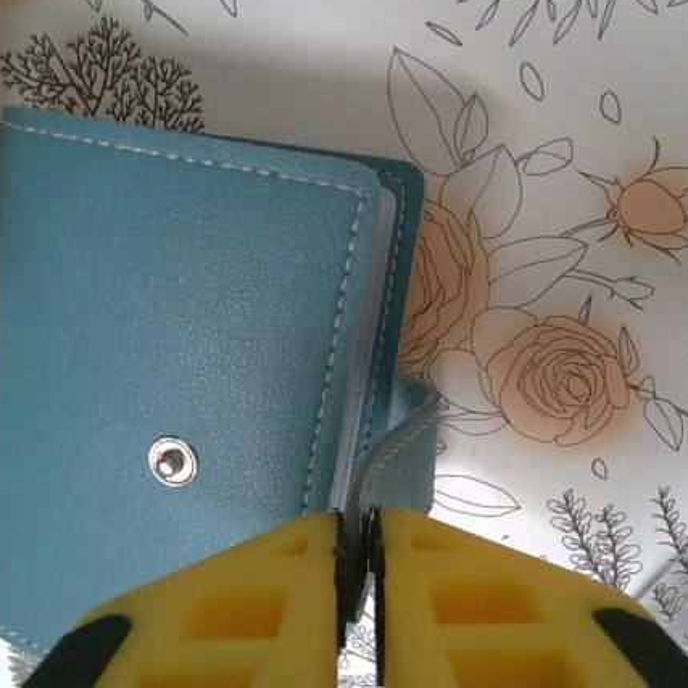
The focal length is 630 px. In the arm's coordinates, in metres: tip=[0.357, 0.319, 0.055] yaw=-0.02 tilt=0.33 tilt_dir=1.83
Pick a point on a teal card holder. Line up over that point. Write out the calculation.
Teal card holder: at (169, 382)
Going straight down, the gripper lands at: (364, 506)
Error right in the picture ≈ -0.031 m
Error up in the picture ≈ 0.021 m
Picture right, in the arm's axes = (cos(yaw), sin(yaw)) = (cos(-0.02), sin(-0.02)) = (1.000, -0.020)
Picture up, in the arm's axes = (-sin(yaw), cos(yaw)) = (0.020, 1.000)
Move = error right * picture right + error up * picture up = -0.031 * (1.000, -0.020) + 0.021 * (0.020, 1.000) = (-0.031, 0.022) m
New position = tip + move = (0.357, 0.319) + (-0.031, 0.022) = (0.326, 0.341) m
Distance to move = sqrt((-0.031)^2 + 0.022^2) = 0.038 m
Lined up before moving (within 0.02 m)? 0.038 >= 0.02, so no
